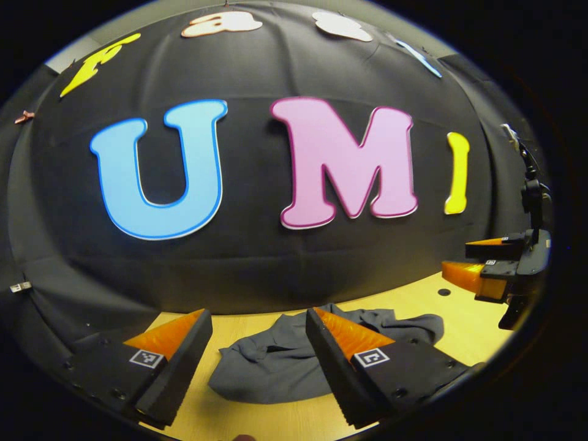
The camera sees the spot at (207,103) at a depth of 11.9in.
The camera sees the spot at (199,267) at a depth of 16.2in.
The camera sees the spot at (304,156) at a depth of 14.4in.
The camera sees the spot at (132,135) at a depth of 10.8in.
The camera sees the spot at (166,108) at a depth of 11.2in.
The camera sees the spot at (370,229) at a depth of 17.8in.
